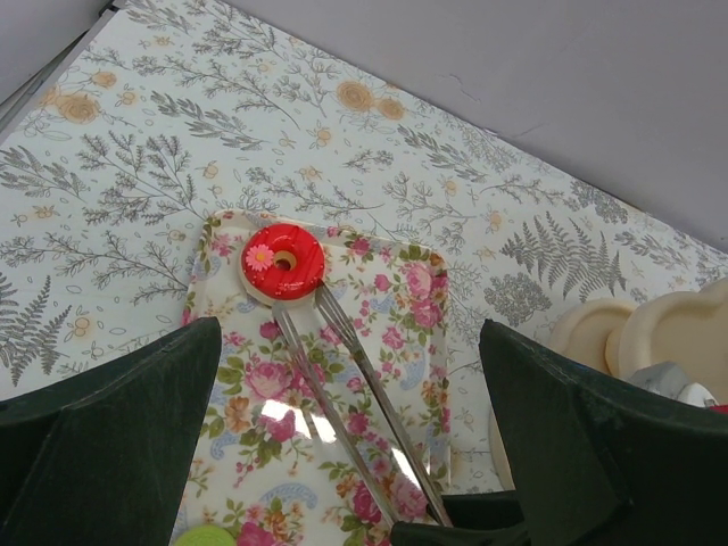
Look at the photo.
[INFO] the pink daisy approach depth from the jaw tips: 14.3 cm
[INFO] depth of the floral tray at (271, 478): 31.4 cm
[INFO] the floral tray horizontal side vs hand: left
[INFO] the pink daisy left or right of hand: left
